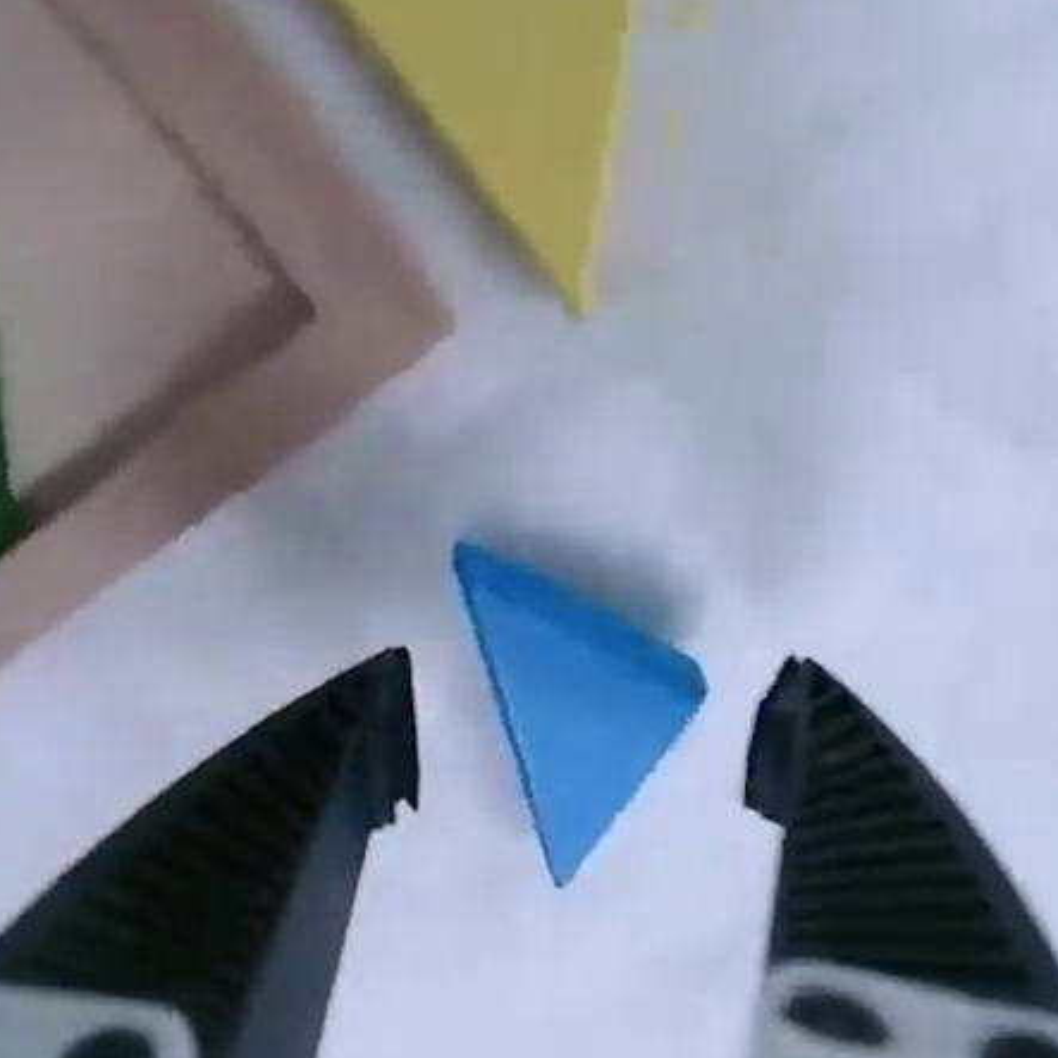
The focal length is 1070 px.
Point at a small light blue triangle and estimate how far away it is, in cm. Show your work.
Location: (579, 689)
Endpoints: (499, 718), (691, 657)
Span in pixels = sqrt((691 - 499)^2 + (718 - 657)^2) = 201 px
Real span ≈ 2.4 cm
Distance from the camera = focal length * real span / span in pixels = 1070 * 2.4 / 201 = 12.8 cm
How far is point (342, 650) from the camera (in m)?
0.133
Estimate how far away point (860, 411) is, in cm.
12.4
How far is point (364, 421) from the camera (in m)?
0.122
